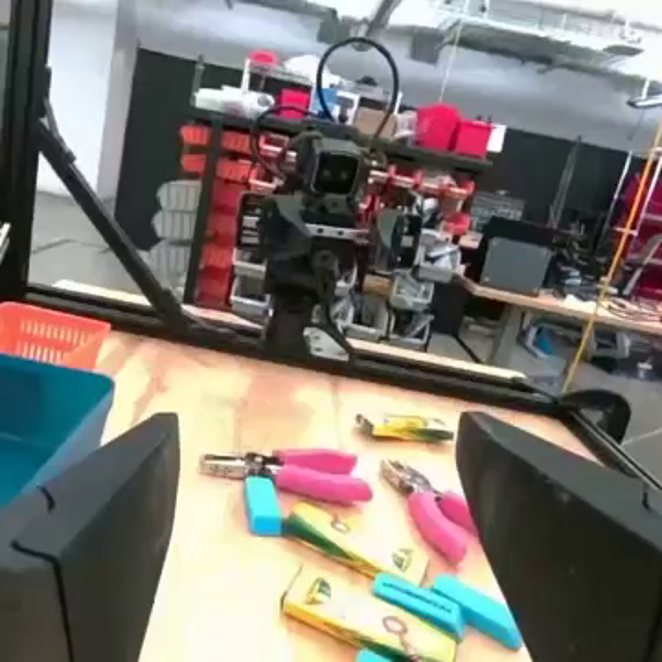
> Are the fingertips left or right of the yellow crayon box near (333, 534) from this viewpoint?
left
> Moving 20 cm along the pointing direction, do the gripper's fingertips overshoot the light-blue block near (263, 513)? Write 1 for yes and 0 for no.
0
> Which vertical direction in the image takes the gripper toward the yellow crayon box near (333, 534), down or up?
down
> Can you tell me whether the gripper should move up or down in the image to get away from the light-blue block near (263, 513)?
up
